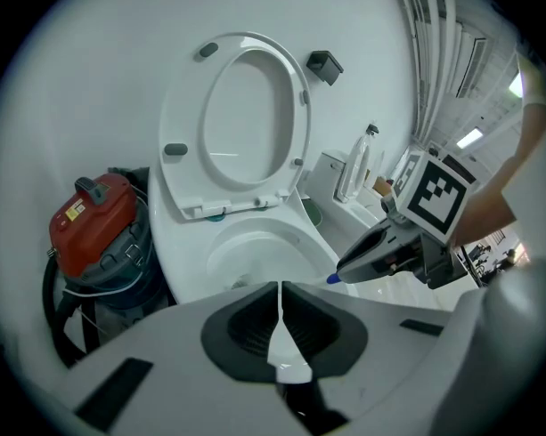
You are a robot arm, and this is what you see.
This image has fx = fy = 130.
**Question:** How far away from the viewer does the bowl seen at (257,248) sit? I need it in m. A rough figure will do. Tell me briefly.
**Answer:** Roughly 0.43 metres from the viewpoint.

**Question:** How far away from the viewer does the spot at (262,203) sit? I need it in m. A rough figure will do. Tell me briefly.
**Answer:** Roughly 0.38 metres from the viewpoint.

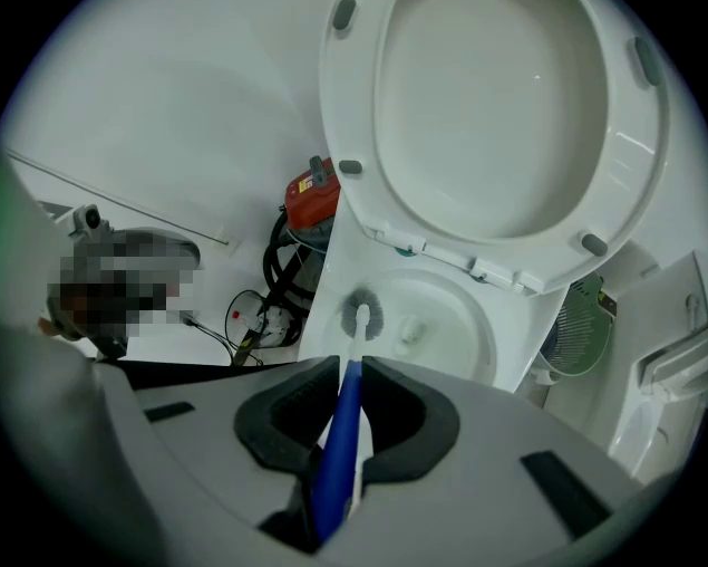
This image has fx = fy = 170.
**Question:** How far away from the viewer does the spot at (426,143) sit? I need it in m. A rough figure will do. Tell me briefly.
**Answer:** Roughly 0.15 metres from the viewpoint.

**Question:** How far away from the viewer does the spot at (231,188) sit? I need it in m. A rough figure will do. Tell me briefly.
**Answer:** Roughly 0.47 metres from the viewpoint.

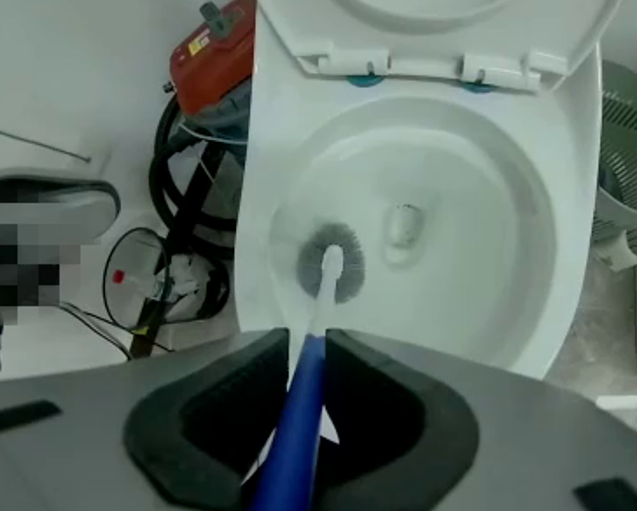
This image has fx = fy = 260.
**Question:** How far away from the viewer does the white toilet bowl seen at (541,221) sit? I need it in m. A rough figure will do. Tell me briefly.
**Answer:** Roughly 0.24 metres from the viewpoint.

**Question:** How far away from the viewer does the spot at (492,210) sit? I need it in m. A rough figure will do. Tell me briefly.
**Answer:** Roughly 0.32 metres from the viewpoint.

